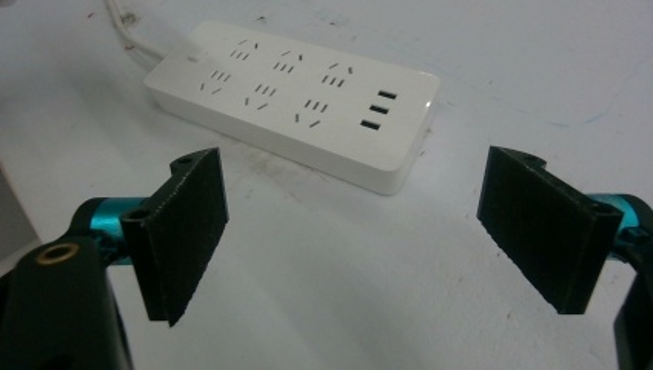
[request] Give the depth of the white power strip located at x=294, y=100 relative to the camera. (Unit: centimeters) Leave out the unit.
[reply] 23.1
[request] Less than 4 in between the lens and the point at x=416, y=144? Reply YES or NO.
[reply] NO
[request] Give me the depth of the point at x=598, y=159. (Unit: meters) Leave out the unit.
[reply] 0.214
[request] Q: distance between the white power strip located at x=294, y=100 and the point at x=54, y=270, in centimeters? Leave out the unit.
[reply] 18.8
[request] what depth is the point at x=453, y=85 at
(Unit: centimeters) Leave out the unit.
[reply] 26.1
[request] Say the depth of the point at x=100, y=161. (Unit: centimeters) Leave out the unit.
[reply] 26.4
